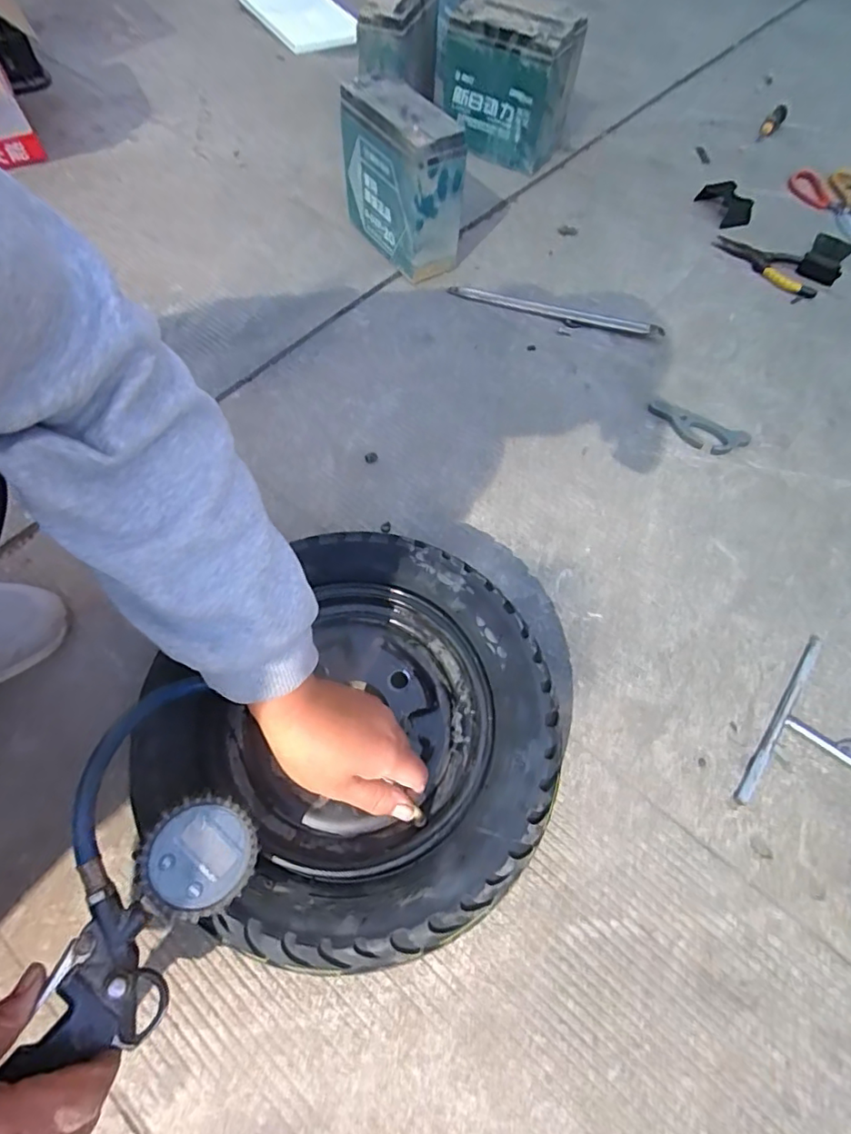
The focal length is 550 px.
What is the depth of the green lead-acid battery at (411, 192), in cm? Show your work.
Edges: (405, 83), (405, 277)
Real span across the line of sight ≈ 25.3 cm
Apparent span = 277 - 83 = 194 px
Distance from the camera = focal length · real span / apparent span = 550 · 25.3 / 194 = 71.7 cm
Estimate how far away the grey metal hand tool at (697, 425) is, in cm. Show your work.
Edges: (647, 406), (748, 445)
Real span across the line of sight ≈ 12.9 cm
Apparent span = √((748 - 647)² + (445 - 406)²) = 108 px
Distance from the camera = focal length · real span / apparent span = 550 · 12.9 / 108 = 65.7 cm
